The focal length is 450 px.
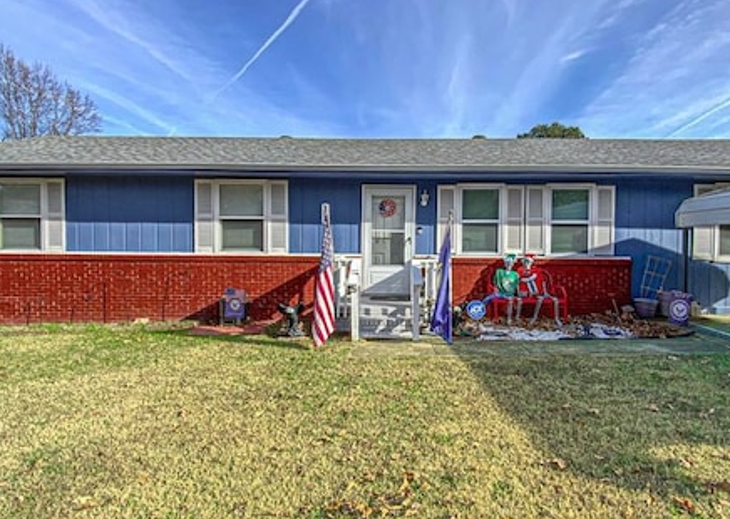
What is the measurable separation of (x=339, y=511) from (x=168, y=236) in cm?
735

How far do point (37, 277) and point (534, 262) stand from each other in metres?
9.50

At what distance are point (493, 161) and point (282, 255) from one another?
4.54 metres

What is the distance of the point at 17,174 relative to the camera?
8571 mm

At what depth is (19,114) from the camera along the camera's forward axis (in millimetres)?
25613

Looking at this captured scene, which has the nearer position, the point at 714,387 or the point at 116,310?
the point at 714,387

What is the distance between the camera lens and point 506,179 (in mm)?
8596

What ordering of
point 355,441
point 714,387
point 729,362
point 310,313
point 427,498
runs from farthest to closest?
point 310,313 → point 729,362 → point 714,387 → point 355,441 → point 427,498

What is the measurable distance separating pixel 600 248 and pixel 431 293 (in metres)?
3.55

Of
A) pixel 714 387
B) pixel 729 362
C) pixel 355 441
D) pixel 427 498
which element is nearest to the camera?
pixel 427 498

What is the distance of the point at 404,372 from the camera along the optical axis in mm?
5419

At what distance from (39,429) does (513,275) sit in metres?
6.87

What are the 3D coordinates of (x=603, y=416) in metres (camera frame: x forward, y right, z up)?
(4.03, 2.18, -1.43)

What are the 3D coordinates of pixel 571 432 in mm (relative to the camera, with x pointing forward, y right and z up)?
(3675, 1721, -1434)

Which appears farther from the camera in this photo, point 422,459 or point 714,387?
point 714,387

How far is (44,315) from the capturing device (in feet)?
28.6

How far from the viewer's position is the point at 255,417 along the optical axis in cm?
412

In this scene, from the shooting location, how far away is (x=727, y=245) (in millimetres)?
8722

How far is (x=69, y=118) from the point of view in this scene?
88.3 ft

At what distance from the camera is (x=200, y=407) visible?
4.40 m

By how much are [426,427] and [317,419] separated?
974 millimetres

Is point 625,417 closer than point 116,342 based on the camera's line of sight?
Yes

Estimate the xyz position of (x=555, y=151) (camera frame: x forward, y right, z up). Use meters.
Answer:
(10.04, 4.37, 2.47)
